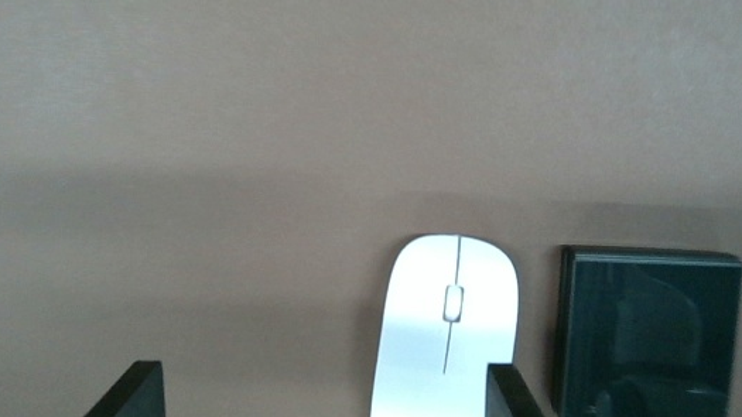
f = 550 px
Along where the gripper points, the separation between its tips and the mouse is 66 millimetres.
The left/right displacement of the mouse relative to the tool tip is 48 millimetres right.
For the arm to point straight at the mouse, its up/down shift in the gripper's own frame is 4 millimetres up.
